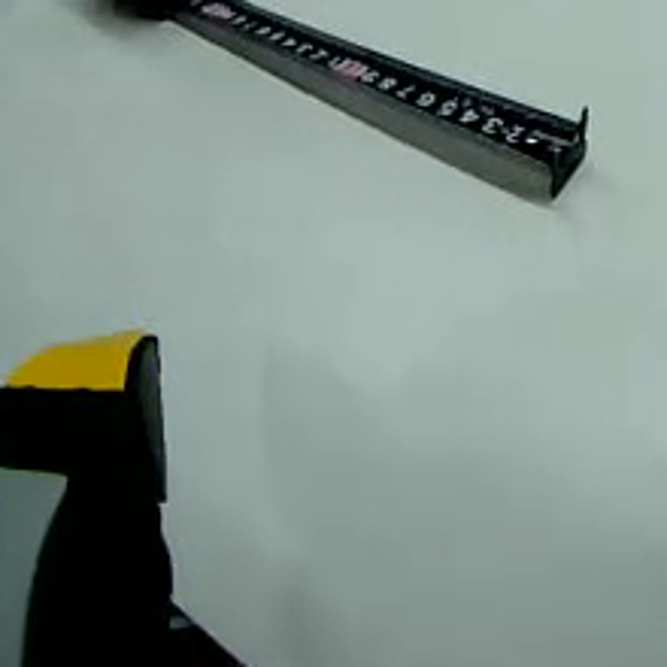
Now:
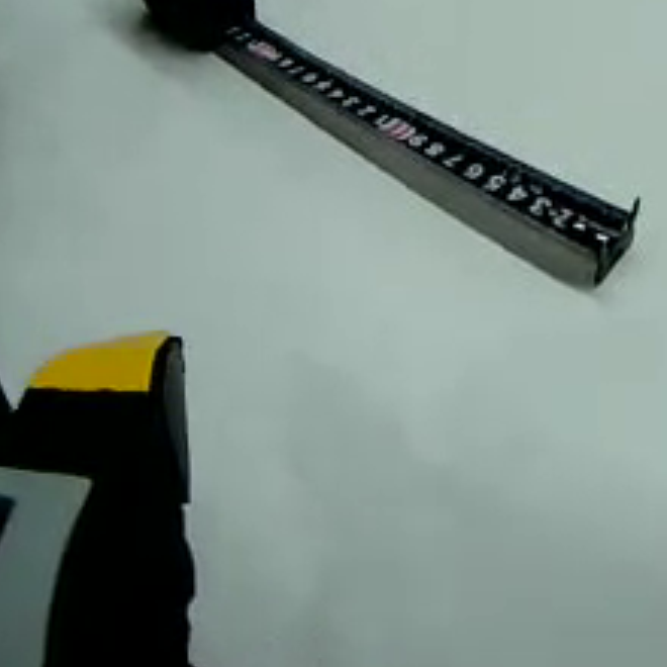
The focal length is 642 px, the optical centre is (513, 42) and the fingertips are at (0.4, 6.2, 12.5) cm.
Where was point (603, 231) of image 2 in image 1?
[555, 142]
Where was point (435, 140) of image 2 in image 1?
[386, 75]
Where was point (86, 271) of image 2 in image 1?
[63, 243]
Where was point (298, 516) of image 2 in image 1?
[279, 491]
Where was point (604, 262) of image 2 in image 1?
[559, 172]
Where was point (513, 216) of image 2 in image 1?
[467, 138]
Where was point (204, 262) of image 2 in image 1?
[173, 226]
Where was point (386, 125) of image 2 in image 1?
[339, 66]
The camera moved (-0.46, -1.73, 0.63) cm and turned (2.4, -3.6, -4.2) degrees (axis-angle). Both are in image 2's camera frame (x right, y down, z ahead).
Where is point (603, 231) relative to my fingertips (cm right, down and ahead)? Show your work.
Same point in image 1: (555, 142)
Lens distortion: too large to triangulate
Estimated depth: about 20.7 cm
Right of the camera: about 3.0 cm
Down from the camera: about 6.3 cm
Offset = (right, down, depth) - fingertips = (3.0, 6.3, 20.7) - (0.4, 6.2, 12.5) = (2.6, 0.1, 8.2) cm
Would the fingertips close on that exact spot? no
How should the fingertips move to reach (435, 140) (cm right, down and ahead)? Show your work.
Same point in image 1: (386, 75)
Lens distortion: small
Corrected for the turn = (386, 75) rotated by (-2.4, 3.6, 4.2) degrees = (424, 94)
Parallax in y = 94 - 140 = -46 px
Pixels from centre = 94 - 42 = 52 px
Depth = (focal length * move down - pixels from centre * move ahead) / parallax = (642 * (-1.73) - 52 * 0.63) / (-46) = (-1110.66 - 32.76) / (-46) = -1143.42 / (-46) = 24.9 cm
Right of the camera = (x - centre x) * depth / focal length = (435 - 513) * 24.9 / 642 = -3.0 cm
Down from the camera = (y - centre y) * depth / focal length = (140 - 42) * 24.9 / 642 = 3.8 cm
Offset = (right, down, depth) - fingertips = (-3.0, 3.8, 24.9) - (0.4, 6.2, 12.5) = (-3.4, -2.4, 12.4) cm
Would the fingertips close on that exact spot? no
